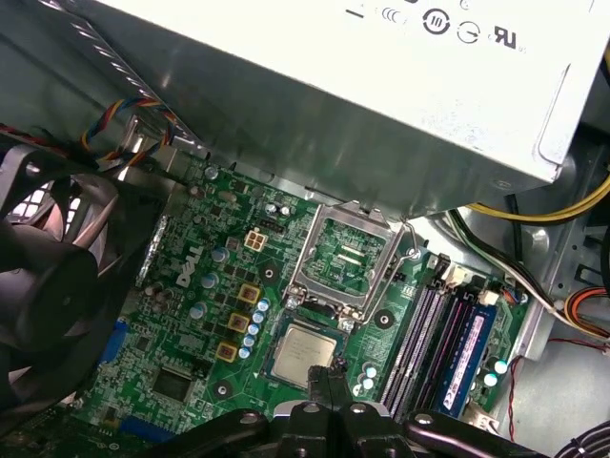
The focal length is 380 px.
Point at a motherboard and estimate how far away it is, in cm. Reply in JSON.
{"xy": [265, 283], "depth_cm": 22.9}
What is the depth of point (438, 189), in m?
0.132
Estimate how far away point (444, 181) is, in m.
0.121
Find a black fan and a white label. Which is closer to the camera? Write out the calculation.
Black fan: at (67, 281), depth: about 12.7 cm
White label: at (479, 320), depth: about 20.7 cm
Comparison: 12.7 < 20.7
Answer: black fan
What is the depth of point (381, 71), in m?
0.090
